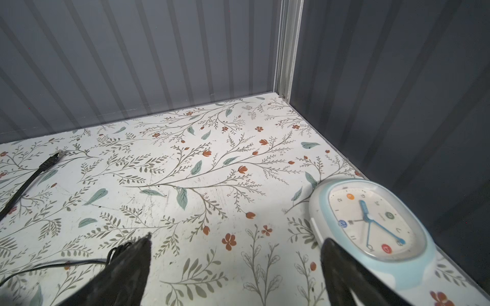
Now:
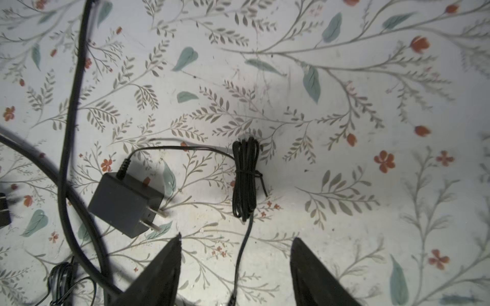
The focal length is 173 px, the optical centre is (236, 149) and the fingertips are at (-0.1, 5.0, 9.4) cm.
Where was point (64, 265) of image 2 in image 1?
out of view
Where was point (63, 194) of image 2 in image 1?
out of view
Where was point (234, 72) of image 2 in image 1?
[130, 199]
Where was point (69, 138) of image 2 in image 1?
out of view
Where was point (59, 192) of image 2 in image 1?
out of view
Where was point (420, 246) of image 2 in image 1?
out of view
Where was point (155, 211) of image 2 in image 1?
out of view
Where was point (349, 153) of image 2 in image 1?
[205, 241]
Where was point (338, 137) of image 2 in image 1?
[197, 230]
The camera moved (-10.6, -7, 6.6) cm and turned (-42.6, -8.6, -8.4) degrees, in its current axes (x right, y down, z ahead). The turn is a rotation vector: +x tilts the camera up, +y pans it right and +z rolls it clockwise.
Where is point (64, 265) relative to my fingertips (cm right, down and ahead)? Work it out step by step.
In image 1: out of view, so can't triangulate
Estimated depth ≈ 16.0 cm
Right of the camera ≈ -16.0 cm
Down from the camera ≈ 10.2 cm
Offset = (right, down, depth) − fingertips = (-16.0, 10.2, 16.0) − (-0.1, 5.0, 9.4) = (-15.9, 5.2, 6.6) cm
Between the fingers? no
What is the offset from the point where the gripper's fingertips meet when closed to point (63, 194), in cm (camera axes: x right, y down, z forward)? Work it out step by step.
In image 1: out of view, so can't triangulate
Estimated depth ≈ 17.1 cm
Right of the camera ≈ -17.2 cm
Down from the camera ≈ 4.3 cm
Offset = (right, down, depth) − fingertips = (-17.2, 4.3, 17.1) − (-0.1, 5.0, 9.4) = (-17.1, -0.7, 7.7) cm
Between the fingers? no
